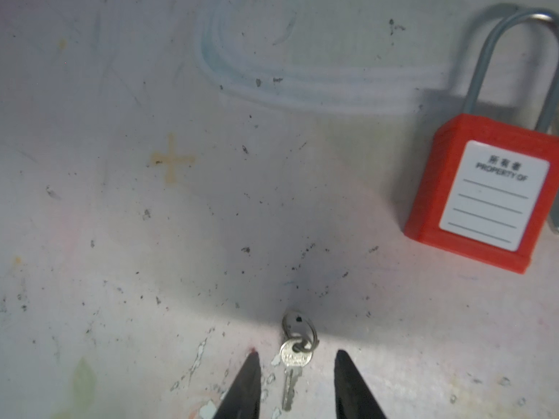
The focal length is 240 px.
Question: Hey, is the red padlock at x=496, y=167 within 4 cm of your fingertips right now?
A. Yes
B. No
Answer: B

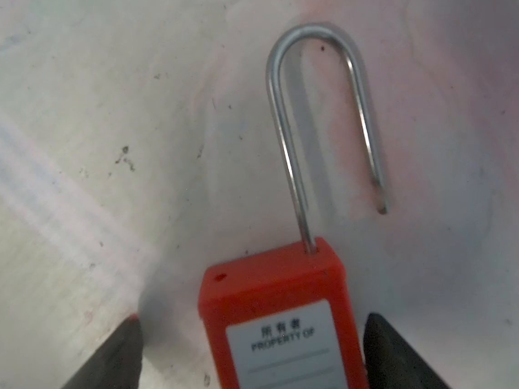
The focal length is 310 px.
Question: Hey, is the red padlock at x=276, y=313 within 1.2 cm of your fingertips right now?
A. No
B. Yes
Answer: A

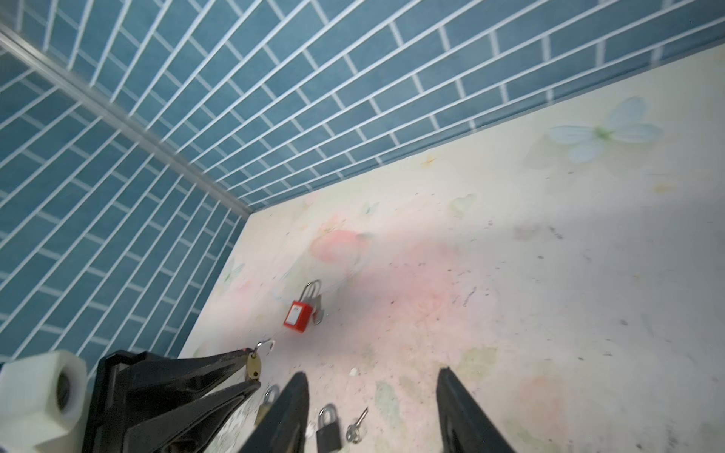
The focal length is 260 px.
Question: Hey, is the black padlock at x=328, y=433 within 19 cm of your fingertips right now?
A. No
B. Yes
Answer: A

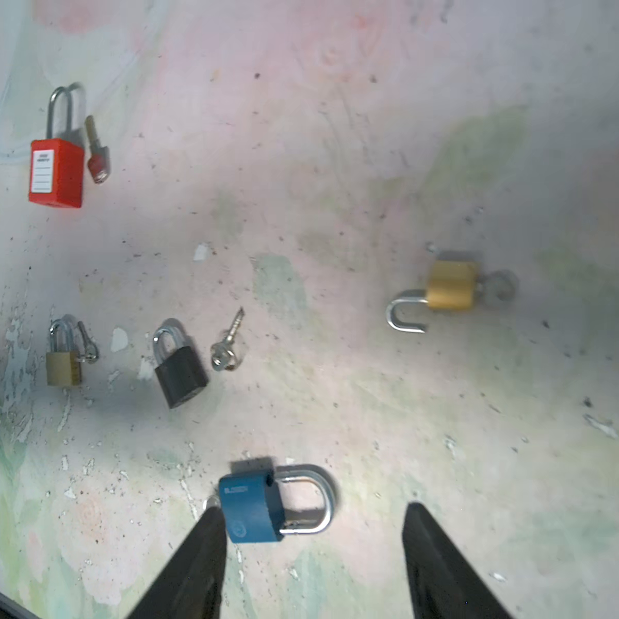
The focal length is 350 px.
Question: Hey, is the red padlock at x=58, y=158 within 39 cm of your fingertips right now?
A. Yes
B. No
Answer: A

